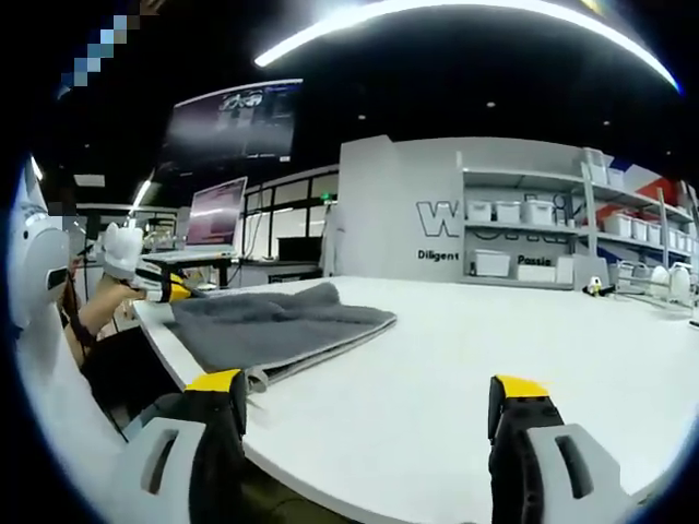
Along the viewing direction, how far away is pixel x=556, y=255?
Answer: 6.9 feet
Assess if pixel x=366, y=209 is at a larger distance from the camera than pixel x=419, y=402.
Answer: yes
Which is nearest the camera out of pixel x=513, y=331 and pixel x=452, y=239?
Answer: pixel x=513, y=331
I need to know if pixel x=265, y=108 is closer than 5 feet to the camera.
Answer: yes
